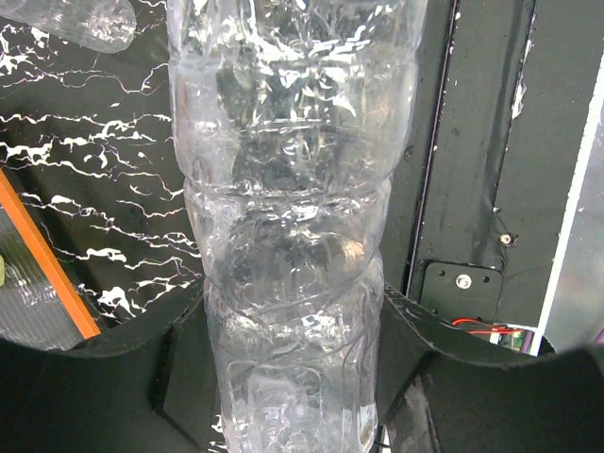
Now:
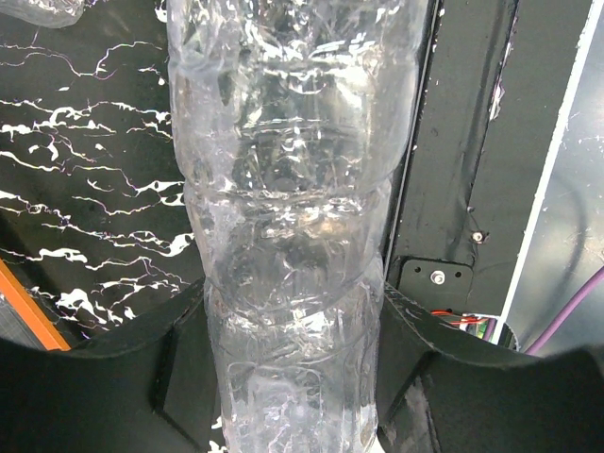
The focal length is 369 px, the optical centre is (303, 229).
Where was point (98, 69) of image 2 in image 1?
[144, 86]
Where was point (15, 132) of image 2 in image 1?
[74, 144]
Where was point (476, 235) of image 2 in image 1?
[503, 237]
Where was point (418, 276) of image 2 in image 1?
[442, 281]
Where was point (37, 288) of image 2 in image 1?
[83, 285]
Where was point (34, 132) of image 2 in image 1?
[89, 143]
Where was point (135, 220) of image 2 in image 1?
[169, 222]
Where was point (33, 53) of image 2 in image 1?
[92, 75]
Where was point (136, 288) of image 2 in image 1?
[168, 287]
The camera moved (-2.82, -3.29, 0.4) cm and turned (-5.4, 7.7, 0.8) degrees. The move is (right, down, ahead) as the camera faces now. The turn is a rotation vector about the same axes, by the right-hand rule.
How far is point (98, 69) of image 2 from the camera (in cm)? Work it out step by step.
In image 1: (144, 86)
Lens distortion: small
Corrected for the turn = (144, 86) rotated by (5.4, -7.7, -0.8) degrees = (70, 35)
Parallax in y = 35 - 69 = -34 px
Pixels from centre = 35 - 229 = -194 px
Depth = (focal length × move down - pixels from centre × move ahead) / parallax = (369 × (-3.29) - (-194) × 0.4) / (-34) = (-1214.01 - (-77.6)) / (-34) = -1136.41 / (-34) = 33.4 cm
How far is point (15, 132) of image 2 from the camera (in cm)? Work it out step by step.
In image 1: (74, 144)
Lens distortion: small
Corrected for the turn = (74, 144) rotated by (5.4, -7.7, -0.8) degrees = (-11, 99)
Parallax in y = 99 - 132 = -33 px
Pixels from centre = 99 - 229 = -130 px
Depth = (focal length × move down - pixels from centre × move ahead) / parallax = (369 × (-3.29) - (-130) × 0.4) / (-33) = (-1214.01 - (-52)) / (-33) = -1162.01 / (-33) = 35.2 cm
